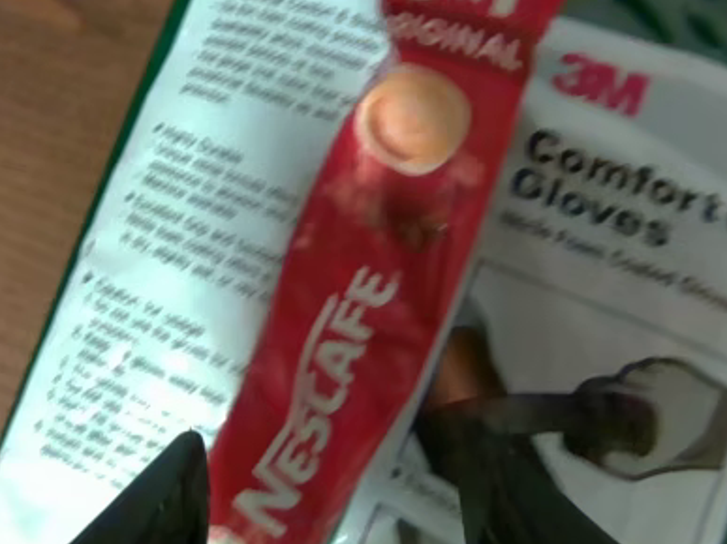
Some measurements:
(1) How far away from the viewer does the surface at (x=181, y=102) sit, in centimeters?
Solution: 11.9 cm
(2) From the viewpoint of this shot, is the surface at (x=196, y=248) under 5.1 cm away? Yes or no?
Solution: no
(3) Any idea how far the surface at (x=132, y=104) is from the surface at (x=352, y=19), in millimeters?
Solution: 49 mm
